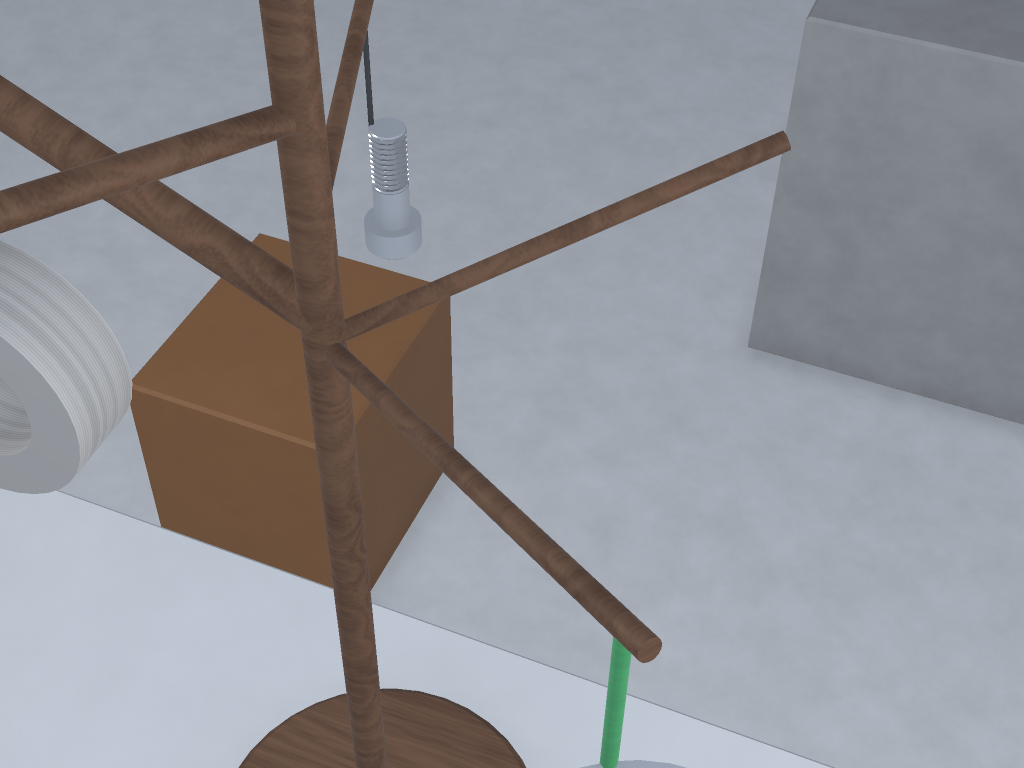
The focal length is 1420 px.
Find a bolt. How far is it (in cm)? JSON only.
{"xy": [391, 194], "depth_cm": 44.5}
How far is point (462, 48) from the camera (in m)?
2.613
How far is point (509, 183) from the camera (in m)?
2.322
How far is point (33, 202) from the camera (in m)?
0.271
